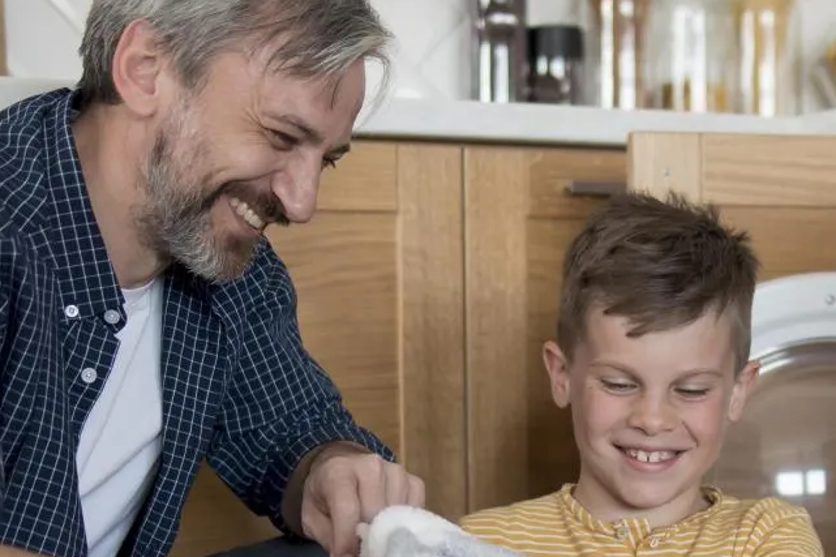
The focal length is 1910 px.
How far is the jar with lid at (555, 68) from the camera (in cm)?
252.1
